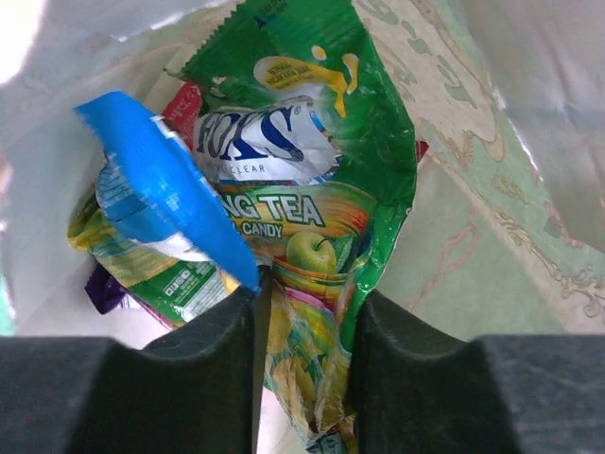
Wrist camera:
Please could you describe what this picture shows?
A dark two-fingered gripper is at a shiny green candy wrapper with fruit pictures on it, with other colourful wrappers and a blue object nearby among pale surfaces.
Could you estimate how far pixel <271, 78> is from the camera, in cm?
Approx. 12.6 cm
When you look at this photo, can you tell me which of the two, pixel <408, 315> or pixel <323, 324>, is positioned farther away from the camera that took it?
Pixel <323, 324>
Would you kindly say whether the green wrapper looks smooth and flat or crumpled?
The green wrapper looks crumpled.
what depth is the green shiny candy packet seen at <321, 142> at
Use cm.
Approx. 11.9 cm
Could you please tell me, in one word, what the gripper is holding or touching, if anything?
Packet
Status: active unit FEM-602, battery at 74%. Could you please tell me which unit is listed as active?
The active unit is FEM-602.
